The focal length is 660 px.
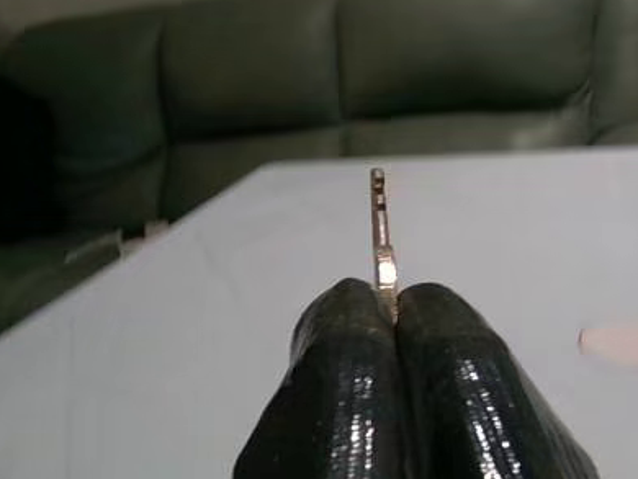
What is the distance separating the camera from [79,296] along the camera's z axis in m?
0.492

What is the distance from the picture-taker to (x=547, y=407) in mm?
67

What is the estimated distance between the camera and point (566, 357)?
32.1 centimetres

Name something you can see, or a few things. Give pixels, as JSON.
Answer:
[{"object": "thin metal hook-like pin", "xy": [377, 218]}]

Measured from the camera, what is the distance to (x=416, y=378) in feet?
0.236

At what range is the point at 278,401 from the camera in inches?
2.74

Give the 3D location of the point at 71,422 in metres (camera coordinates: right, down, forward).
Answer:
(-0.123, 0.091, 0.329)

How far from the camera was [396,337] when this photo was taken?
81mm

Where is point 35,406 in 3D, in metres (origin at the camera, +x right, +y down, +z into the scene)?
(-0.150, 0.088, 0.350)

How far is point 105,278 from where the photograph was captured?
51.9 cm

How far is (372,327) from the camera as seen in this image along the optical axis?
0.076 m

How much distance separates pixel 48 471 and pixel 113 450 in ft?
0.094
